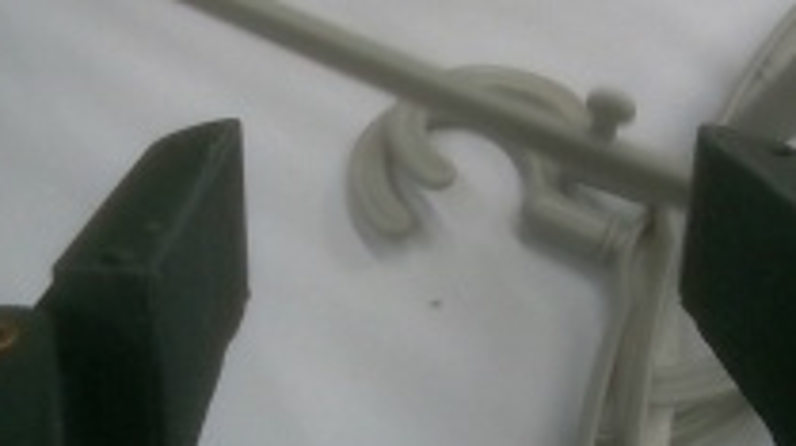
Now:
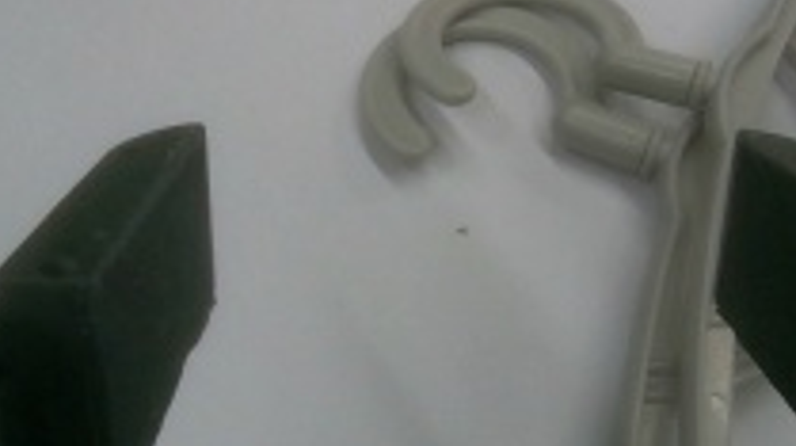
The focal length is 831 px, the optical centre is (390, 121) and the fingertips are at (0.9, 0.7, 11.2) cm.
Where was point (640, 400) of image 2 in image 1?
out of view
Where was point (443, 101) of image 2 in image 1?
[425, 184]
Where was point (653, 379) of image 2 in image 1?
out of view
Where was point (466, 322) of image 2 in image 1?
[437, 389]
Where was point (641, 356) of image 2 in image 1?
[591, 427]
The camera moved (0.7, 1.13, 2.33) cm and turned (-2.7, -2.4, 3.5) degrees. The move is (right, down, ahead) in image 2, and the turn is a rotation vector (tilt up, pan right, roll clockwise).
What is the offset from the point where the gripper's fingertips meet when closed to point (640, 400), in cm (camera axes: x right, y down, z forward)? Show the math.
Same point in image 1: out of view, so can't triangulate
Depth ≈ 17.4 cm
Right of the camera = (x - centre x) × depth / focal length = (640 - 390) × 17.4 / 831 = 5.2 cm
Down from the camera = (y - centre y) × depth / focal length = (400 - 121) × 17.4 / 831 = 5.8 cm
From the fingertips = (right, down, depth) - fingertips = (5.2, 5.8, 17.4) - (0.9, 0.7, 11.2) = (4.3, 5.1, 6.2) cm
Would the fingertips close on that exact spot? no
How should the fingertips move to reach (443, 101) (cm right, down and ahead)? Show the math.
Same point in image 1: (425, 184)
Lens distortion: small
With the camera's turn undone = (425, 184) rotated by (2.7, 2.4, -3.5) degrees = (462, 142)
Parallax in y = 142 - 101 = 41 px
Pixels from centre = 142 - 121 = 21 px
Depth = (focal length × move down - pixels from centre × move ahead) / parallax = (831 × 1.13 - 21 × 2.33) / 41 = (939.03 - 48.93) / 41 = 890.1 / 41 = 21.7 cm
Right of the camera = (x - centre x) × depth / focal length = (443 - 390) × 21.7 / 831 = 1.4 cm
Down from the camera = (y - centre y) × depth / focal length = (101 - 121) × 21.7 / 831 = -0.5 cm
From the fingertips = (right, down, depth) - fingertips = (1.4, -0.5, 21.7) - (0.9, 0.7, 11.2) = (0.5, -1.2, 10.5) cm
Would the fingertips close on that exact spot? no
